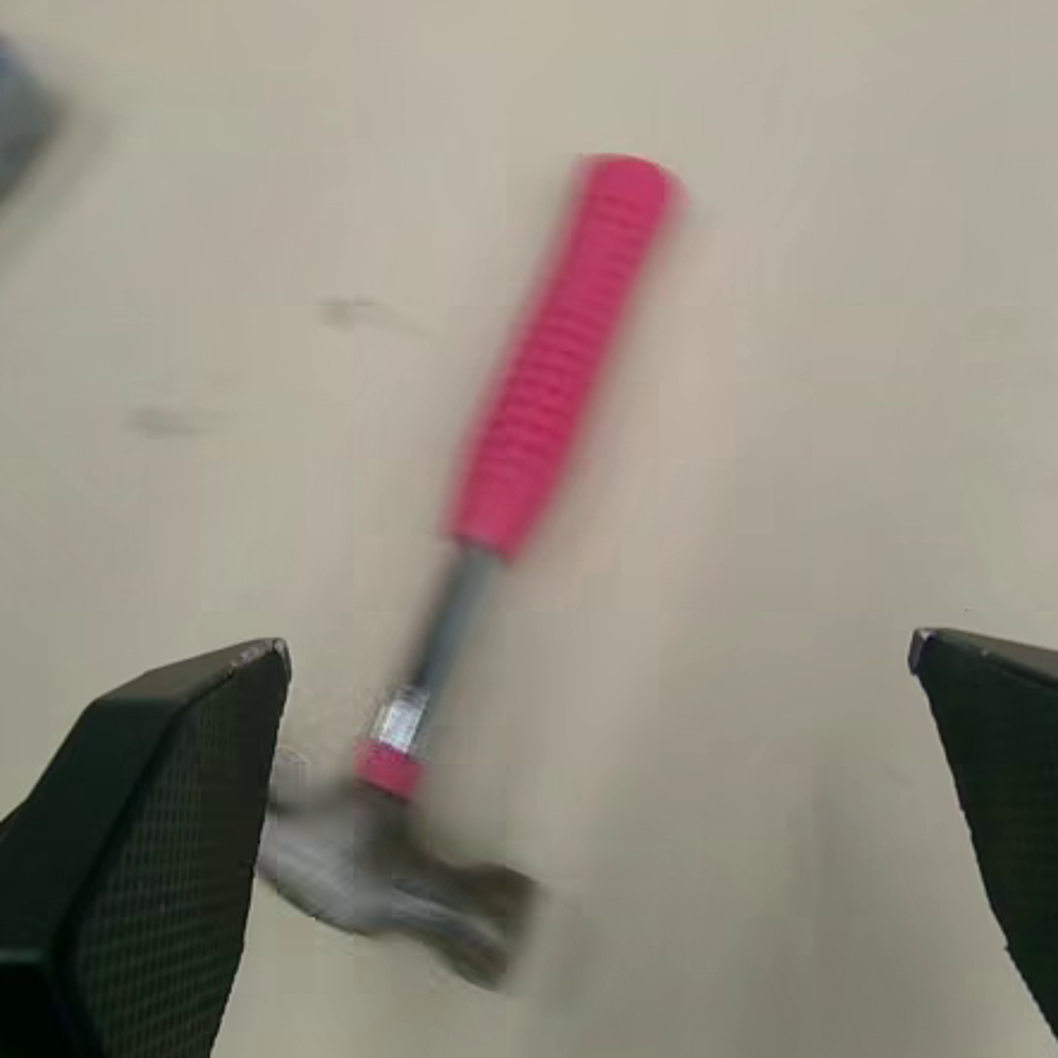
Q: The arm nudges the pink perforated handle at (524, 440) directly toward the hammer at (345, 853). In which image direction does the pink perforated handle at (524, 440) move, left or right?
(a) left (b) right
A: a
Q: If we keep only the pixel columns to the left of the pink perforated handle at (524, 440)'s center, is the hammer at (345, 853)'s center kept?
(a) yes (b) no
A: a
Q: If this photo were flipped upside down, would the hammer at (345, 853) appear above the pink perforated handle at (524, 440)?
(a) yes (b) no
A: a
